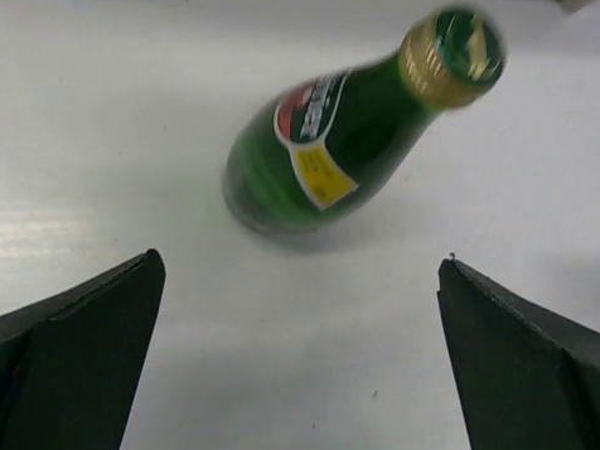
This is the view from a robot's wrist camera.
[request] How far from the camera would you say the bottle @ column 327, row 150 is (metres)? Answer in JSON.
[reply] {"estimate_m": 0.183}
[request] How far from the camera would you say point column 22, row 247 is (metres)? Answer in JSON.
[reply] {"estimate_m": 0.252}
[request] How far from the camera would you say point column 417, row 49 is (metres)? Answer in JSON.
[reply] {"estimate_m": 0.139}
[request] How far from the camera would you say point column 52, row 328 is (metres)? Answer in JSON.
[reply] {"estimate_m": 0.092}
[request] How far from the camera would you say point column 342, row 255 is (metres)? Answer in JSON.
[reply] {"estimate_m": 0.315}
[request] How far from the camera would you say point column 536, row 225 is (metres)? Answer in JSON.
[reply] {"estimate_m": 0.379}
